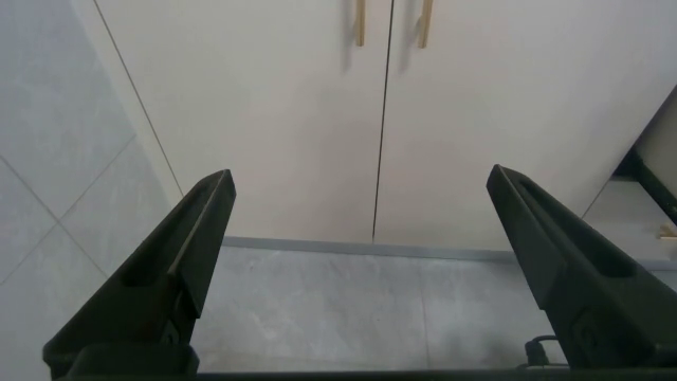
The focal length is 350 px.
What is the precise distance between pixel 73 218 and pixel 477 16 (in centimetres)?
60.2

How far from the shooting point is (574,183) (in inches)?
22.66

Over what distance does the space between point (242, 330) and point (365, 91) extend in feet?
1.815

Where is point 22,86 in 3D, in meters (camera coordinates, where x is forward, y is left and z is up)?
(0.396, 0.366, 0.132)

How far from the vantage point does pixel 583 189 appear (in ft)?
1.916

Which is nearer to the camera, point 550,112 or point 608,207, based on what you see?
point 550,112

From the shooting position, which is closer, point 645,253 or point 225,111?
point 225,111

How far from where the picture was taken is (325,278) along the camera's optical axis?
31.98 inches

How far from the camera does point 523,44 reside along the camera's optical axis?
430mm

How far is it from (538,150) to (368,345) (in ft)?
1.604

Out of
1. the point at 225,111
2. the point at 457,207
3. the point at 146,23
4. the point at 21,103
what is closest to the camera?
the point at 21,103

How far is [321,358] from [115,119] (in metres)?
0.574

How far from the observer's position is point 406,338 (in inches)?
28.03

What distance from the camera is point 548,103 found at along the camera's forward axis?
48.1 centimetres

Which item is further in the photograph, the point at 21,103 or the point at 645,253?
the point at 645,253

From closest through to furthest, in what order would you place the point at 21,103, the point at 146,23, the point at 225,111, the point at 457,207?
the point at 21,103 < the point at 146,23 < the point at 225,111 < the point at 457,207

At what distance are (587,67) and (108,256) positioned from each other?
0.755m

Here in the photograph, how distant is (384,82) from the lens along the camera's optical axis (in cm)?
48.7

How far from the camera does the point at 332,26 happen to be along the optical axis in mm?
439

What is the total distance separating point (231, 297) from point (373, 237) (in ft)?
1.169

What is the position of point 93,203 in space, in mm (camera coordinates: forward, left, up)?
(510, 362, -8)

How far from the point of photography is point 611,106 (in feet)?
1.552

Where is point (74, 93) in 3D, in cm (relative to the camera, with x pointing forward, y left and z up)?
(46.5, 35.8, 14.5)
